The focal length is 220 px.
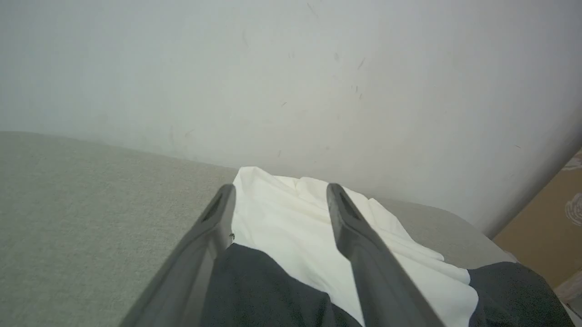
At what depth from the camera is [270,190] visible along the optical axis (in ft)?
1.140

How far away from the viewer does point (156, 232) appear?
24.1cm

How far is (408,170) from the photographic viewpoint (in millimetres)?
683

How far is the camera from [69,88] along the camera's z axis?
1.416 ft

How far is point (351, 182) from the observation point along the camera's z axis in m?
0.666

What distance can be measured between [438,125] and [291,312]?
646 mm

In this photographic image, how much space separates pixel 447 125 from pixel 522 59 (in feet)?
0.864

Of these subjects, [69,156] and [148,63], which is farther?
[148,63]

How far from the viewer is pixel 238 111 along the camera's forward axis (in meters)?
0.514

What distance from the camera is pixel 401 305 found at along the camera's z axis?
0.053 meters

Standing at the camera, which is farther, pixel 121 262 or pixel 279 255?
pixel 279 255

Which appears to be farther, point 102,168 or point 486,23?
point 486,23

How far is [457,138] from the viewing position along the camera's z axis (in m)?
0.661

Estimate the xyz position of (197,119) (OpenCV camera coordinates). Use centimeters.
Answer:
(-20.9, -8.7, 50.7)

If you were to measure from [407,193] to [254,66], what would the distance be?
608 mm

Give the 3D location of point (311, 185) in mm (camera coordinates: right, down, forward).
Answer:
(38, 50, 397)

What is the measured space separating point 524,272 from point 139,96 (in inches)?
28.56

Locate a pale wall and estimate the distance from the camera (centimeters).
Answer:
(291, 81), 50.3 centimeters
